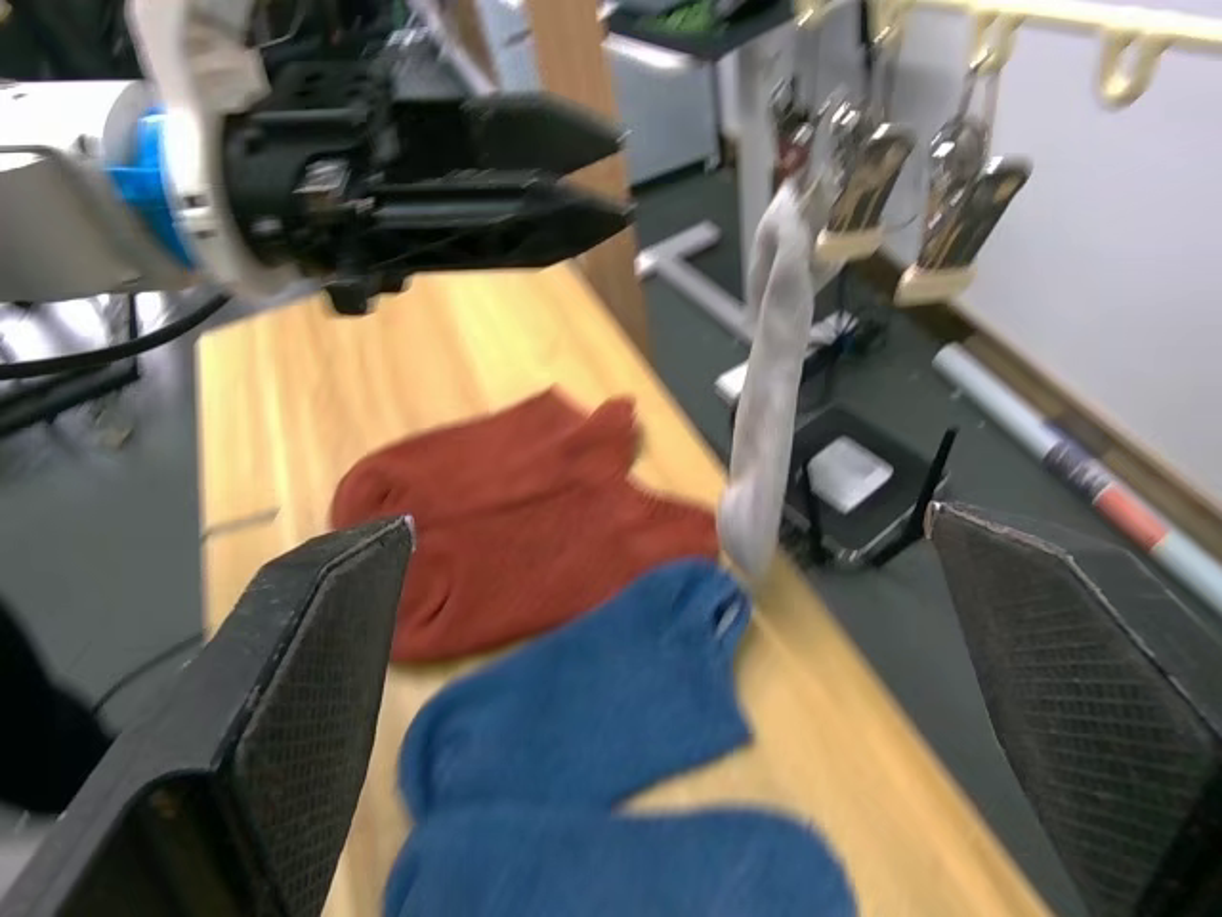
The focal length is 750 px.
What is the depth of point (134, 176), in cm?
20.6
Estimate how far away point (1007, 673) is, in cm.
8.5
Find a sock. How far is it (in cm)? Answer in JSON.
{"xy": [617, 702], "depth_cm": 33.2}
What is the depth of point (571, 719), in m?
0.328
